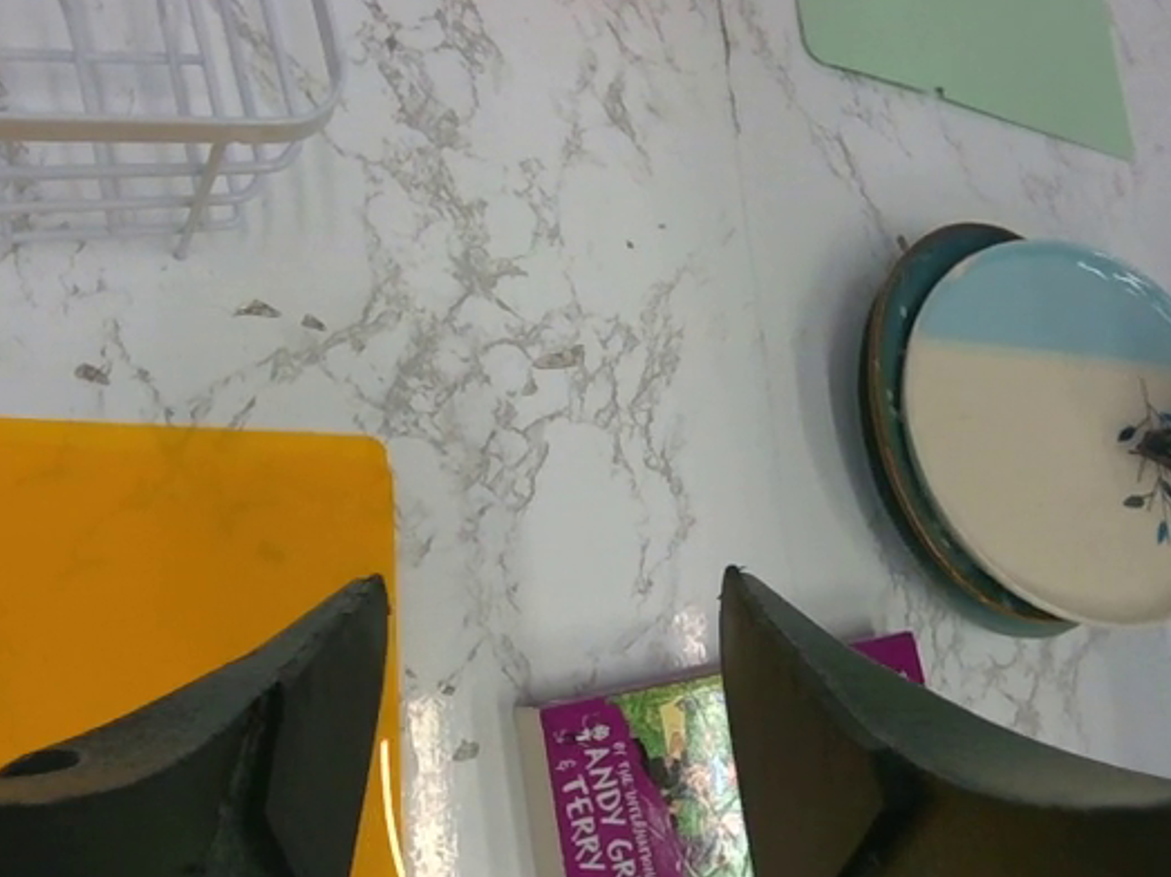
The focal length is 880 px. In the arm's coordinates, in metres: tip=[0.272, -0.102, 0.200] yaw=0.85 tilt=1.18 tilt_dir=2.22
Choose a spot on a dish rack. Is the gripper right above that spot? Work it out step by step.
Dish rack: pixel (27, 95)
Going straight down, the gripper lands at: (331, 662)
Offset right in the picture ≈ -0.120 m
Offset up in the picture ≈ 0.193 m
Picture right, in the arm's axes = (cos(yaw), sin(yaw)) = (cos(0.85), sin(0.85)) = (0.660, 0.751)
Picture up, in the arm's axes = (-sin(yaw), cos(yaw)) = (-0.751, 0.660)
Move = offset right × picture right + offset up × picture up = -0.120 × (0.660, 0.751) + 0.193 × (-0.751, 0.660) = (-0.224, 0.037) m
New position = tip + move = (0.272, -0.102) + (-0.224, 0.037) = (0.048, -0.065) m
Distance to move = √((-0.224)² + 0.037²) = 0.227 m
Lined up (within 0.02 m)? 0.227 ≥ 0.02, so no
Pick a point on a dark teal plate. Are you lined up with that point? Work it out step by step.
Dark teal plate: pixel (975, 591)
Going straight down, the gripper lands at: (331, 662)
Offset right in the picture ≈ 0.292 m
Offset up in the picture ≈ 0.037 m
Picture right, in the arm's axes = (cos(yaw), sin(yaw)) = (cos(0.85), sin(0.85)) = (0.660, 0.751)
Picture up, in the arm's axes = (-sin(yaw), cos(yaw)) = (-0.751, 0.660)
Move = offset right × picture right + offset up × picture up = 0.292 × (0.660, 0.751) + 0.037 × (-0.751, 0.660) = (0.165, 0.244) m
New position = tip + move = (0.272, -0.102) + (0.165, 0.244) = (0.437, 0.142) m
Distance to move = √(0.165² + 0.244²) = 0.295 m
Lined up (within 0.02 m)? 0.295 ≥ 0.02, so no
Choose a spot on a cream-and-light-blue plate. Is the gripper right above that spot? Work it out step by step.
Cream-and-light-blue plate: pixel (1048, 352)
Going straight down, the gripper lands at: (331, 662)
Offset right in the picture ≈ 0.357 m
Offset up in the picture ≈ 0.167 m
Picture right, in the arm's axes = (cos(yaw), sin(yaw)) = (cos(0.85), sin(0.85)) = (0.660, 0.751)
Picture up, in the arm's axes = (-sin(yaw), cos(yaw)) = (-0.751, 0.660)
Move = offset right × picture right + offset up × picture up = 0.357 × (0.660, 0.751) + 0.167 × (-0.751, 0.660) = (0.110, 0.378) m
New position = tip + move = (0.272, -0.102) + (0.110, 0.378) = (0.382, 0.276) m
Distance to move = √(0.110² + 0.378²) = 0.394 m
Lined up (within 0.02 m)? 0.394 ≥ 0.02, so no
